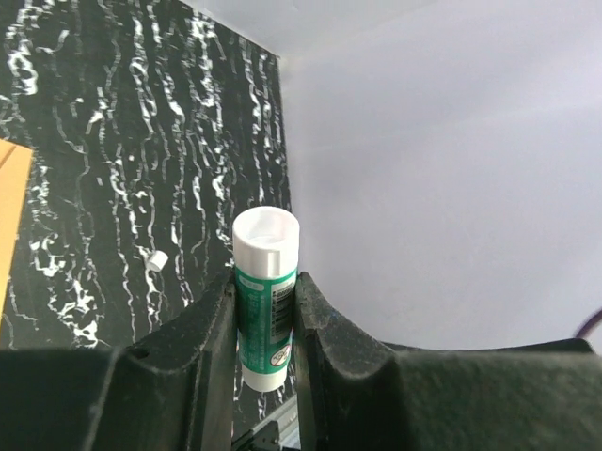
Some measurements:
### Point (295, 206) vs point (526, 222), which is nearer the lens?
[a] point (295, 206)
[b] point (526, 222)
b

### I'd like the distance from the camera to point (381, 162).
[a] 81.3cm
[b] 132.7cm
a

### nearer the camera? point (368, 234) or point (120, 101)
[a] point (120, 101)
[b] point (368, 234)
a

